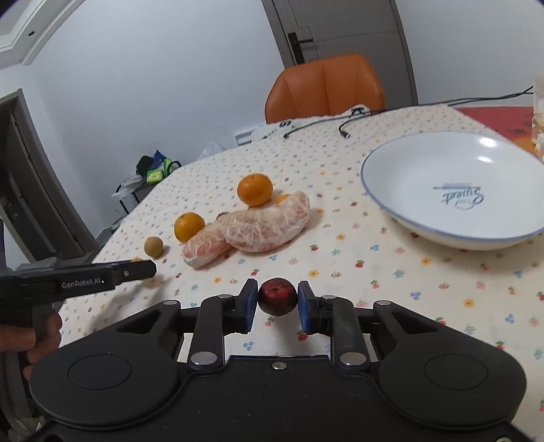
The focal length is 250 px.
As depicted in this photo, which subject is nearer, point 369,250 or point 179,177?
point 369,250

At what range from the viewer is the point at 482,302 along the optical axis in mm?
123

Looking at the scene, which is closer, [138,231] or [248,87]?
[138,231]

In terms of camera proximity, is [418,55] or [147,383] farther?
[418,55]

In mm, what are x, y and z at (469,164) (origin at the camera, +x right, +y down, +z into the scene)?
(221, -70, 230)

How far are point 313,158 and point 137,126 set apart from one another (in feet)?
6.458

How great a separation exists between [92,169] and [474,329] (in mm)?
2810

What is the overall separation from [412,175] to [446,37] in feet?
4.124

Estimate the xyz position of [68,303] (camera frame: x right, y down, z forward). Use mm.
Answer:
(-314, 117, 267)

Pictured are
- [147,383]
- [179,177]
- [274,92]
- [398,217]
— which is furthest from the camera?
[274,92]

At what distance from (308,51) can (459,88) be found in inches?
38.67

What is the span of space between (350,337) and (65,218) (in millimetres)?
3131

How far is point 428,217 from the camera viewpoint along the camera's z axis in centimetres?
20.0

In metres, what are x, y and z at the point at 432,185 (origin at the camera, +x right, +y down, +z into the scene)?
(0.162, -0.042, 0.233)

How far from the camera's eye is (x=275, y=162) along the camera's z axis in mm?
433

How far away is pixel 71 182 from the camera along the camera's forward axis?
6.842ft

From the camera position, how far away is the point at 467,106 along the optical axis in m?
0.441

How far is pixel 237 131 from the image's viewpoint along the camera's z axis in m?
1.776

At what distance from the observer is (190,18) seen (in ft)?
4.142

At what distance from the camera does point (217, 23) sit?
1301 mm

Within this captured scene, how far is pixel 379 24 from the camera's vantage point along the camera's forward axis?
1217mm

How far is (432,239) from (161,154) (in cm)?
212.0

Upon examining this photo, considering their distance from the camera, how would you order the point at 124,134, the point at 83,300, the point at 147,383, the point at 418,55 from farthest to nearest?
the point at 124,134 > the point at 418,55 > the point at 83,300 > the point at 147,383
